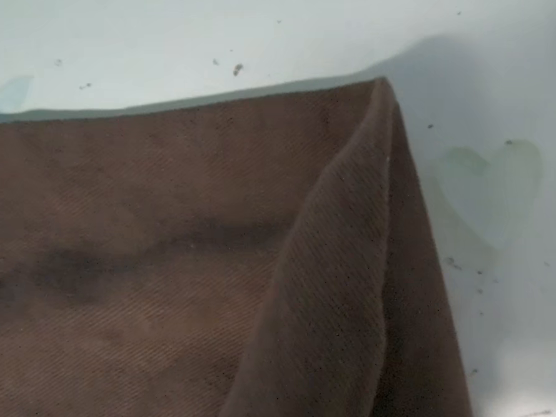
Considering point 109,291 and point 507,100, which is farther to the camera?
point 109,291

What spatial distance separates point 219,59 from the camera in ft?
0.547

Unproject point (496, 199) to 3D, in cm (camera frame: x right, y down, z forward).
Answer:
(6.8, -0.4, 12.3)

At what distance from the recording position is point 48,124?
7.21 inches

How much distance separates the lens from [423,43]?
141mm

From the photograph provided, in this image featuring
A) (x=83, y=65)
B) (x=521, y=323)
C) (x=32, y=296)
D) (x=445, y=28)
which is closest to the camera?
(x=521, y=323)

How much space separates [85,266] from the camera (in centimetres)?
16.2

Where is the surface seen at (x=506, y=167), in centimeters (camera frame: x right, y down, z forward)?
(7.2, -1.3, 12.4)

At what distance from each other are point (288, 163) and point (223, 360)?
6.4 cm

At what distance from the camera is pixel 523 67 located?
12.7 cm

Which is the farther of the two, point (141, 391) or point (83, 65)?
point (83, 65)

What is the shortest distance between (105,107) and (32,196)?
0.039 m

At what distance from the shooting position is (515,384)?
111 millimetres

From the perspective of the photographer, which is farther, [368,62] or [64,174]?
[64,174]

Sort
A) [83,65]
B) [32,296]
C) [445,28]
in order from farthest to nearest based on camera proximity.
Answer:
[83,65] → [32,296] → [445,28]

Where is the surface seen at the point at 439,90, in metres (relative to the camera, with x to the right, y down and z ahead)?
(0.053, -0.036, 0.136)

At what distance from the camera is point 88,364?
0.509 feet

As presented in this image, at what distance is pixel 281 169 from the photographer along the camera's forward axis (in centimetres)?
14.8

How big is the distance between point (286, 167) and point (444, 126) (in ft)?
0.175

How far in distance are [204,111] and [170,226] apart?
38mm

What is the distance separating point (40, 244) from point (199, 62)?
0.081 meters

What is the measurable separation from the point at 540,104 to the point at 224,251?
0.111 metres

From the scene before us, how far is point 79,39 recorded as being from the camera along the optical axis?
18.9cm
